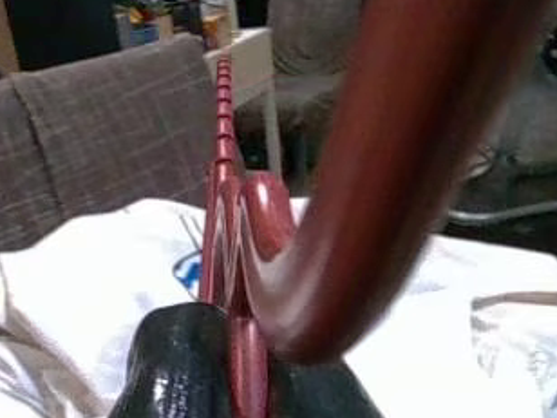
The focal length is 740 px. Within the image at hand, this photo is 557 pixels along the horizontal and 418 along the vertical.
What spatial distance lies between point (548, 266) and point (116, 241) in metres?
0.241

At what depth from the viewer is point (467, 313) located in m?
0.367

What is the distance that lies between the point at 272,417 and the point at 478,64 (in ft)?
0.129

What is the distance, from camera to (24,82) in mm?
637

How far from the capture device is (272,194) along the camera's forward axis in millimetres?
87

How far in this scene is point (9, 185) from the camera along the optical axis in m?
0.609

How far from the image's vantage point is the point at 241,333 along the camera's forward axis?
0.262ft

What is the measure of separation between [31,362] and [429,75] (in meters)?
0.294

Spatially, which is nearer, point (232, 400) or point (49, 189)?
point (232, 400)

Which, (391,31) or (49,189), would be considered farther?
(49,189)

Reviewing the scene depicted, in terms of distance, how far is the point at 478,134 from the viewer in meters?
0.049

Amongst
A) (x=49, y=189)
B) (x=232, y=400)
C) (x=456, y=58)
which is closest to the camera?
(x=456, y=58)

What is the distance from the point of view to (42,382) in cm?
29.9

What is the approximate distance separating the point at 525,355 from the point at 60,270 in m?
0.217

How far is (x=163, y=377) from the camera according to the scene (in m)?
0.070

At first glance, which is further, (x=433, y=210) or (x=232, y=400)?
(x=232, y=400)

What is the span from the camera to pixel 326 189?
0.054 meters

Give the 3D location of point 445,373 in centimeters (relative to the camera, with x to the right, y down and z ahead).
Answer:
(7.2, 7.2, 33.1)

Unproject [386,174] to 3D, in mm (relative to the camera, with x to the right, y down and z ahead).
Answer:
(7, -2, 50)

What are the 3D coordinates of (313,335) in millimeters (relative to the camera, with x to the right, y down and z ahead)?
(3, 10, 57)

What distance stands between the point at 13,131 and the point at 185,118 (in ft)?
0.518

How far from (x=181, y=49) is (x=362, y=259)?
677 mm

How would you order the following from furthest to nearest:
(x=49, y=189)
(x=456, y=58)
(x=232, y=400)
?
(x=49, y=189) > (x=232, y=400) > (x=456, y=58)
